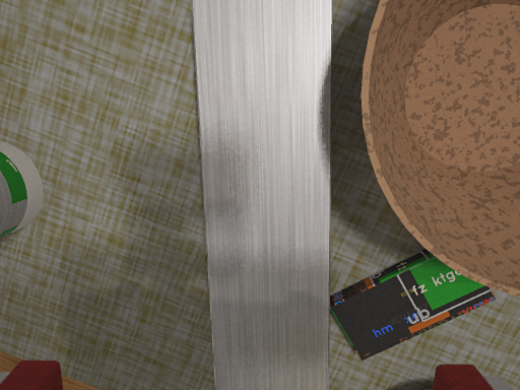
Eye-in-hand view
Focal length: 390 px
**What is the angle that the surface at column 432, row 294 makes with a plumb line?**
Around 90°.

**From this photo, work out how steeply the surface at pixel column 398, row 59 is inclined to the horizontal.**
Around 61°.

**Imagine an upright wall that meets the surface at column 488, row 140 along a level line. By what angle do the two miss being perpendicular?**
Around 0°.

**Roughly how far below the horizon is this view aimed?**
Around 77°.

